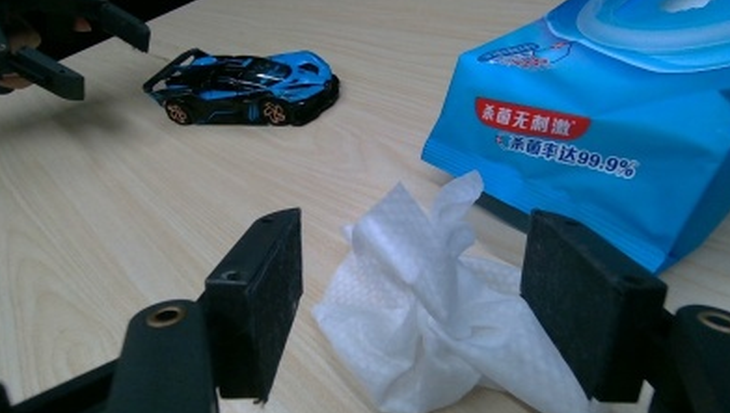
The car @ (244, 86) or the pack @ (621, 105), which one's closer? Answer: The pack sits closer.
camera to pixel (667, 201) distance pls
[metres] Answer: The depth is 0.125 metres.
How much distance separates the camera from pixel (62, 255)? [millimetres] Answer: The depth is 237 millimetres.
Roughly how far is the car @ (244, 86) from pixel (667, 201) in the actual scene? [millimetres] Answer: About 265 millimetres apart.
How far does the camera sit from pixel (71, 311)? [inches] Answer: Around 8.0 inches.
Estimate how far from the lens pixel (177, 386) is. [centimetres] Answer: Close to 5.1 centimetres.
